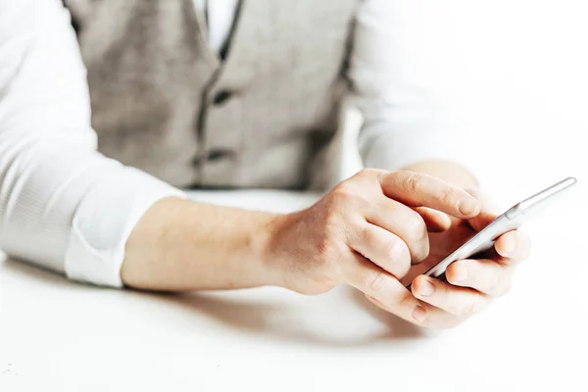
Given the shirt cuff seen at [111, 224] and the white smartphone seen at [501, 226], the farther one from the lens is the shirt cuff.
At its longest, the white smartphone seen at [501, 226] measures roughly 5 inches.
The segment joining the white smartphone seen at [501, 226] and the shirt cuff seen at [111, 224] has a length of 12 inches.
